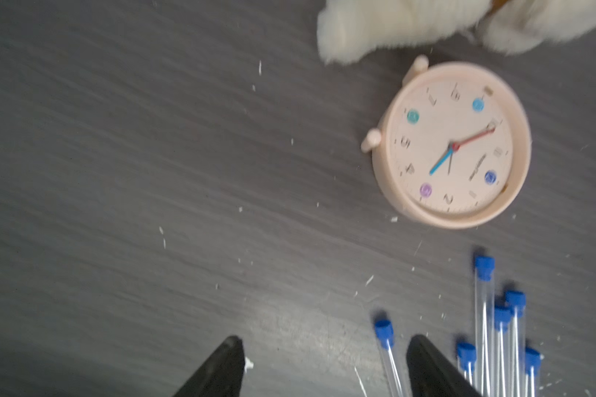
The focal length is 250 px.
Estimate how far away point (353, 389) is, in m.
0.211
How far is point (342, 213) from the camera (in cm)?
21.1
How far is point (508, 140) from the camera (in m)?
0.196
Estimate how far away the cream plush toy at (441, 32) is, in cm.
17.6
